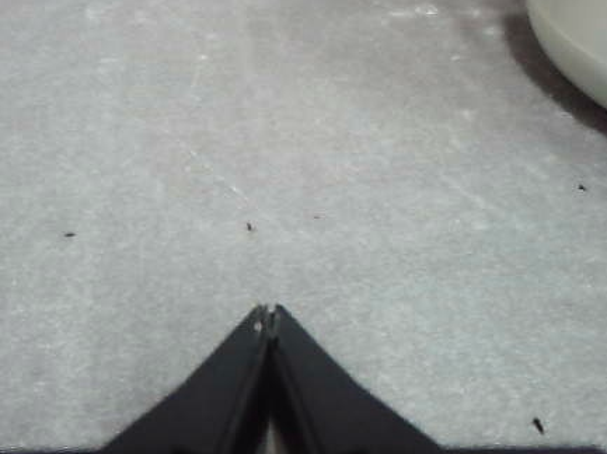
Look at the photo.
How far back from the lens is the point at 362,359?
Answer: Maybe 21.8 cm.
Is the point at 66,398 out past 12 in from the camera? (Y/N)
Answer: N
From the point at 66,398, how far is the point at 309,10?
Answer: I'd say 27.6 cm.
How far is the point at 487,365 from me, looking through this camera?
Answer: Around 22.0 cm.
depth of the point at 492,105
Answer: The depth is 32.4 cm.
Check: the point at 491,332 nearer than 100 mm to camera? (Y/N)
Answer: N
